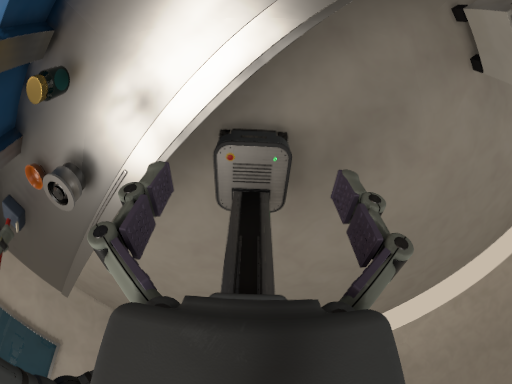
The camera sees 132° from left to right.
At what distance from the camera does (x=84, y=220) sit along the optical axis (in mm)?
587

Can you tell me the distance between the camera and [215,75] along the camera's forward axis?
1.146 feet

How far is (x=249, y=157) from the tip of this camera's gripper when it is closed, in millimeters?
1008

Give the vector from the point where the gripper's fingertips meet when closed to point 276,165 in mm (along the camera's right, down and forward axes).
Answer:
(110, -131, 1020)

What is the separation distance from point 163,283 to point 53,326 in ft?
8.343

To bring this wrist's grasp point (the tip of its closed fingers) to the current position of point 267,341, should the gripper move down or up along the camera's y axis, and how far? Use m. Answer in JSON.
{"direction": "down", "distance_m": 0.041}

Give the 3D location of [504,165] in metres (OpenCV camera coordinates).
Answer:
(2.797, -0.298, 1.344)

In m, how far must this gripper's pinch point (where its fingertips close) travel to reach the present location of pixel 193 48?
0.326

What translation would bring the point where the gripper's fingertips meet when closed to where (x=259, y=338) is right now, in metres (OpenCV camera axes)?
(0.002, 0.041, -0.098)

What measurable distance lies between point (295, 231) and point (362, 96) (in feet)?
3.838

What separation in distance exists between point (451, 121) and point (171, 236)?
2.540m

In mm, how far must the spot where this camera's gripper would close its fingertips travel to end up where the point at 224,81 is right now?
291

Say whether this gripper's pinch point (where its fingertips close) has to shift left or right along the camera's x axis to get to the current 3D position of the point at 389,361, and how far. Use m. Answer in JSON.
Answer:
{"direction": "right", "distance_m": 0.033}

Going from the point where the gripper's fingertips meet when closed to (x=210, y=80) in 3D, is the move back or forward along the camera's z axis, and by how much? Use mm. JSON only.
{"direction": "forward", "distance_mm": 215}

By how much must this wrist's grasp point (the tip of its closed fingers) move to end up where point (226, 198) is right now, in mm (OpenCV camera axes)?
(-171, 47, 1153)

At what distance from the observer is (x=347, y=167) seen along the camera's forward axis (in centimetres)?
144.6

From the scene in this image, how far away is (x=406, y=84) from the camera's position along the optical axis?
1065mm

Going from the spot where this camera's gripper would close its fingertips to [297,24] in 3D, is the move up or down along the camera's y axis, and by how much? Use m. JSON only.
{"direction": "up", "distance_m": 0.271}

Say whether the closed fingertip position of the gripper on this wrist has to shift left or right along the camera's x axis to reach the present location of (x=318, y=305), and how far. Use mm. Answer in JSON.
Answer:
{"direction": "right", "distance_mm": 19}

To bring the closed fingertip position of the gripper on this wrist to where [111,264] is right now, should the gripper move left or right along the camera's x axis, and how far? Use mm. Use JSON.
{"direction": "left", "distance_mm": 58}
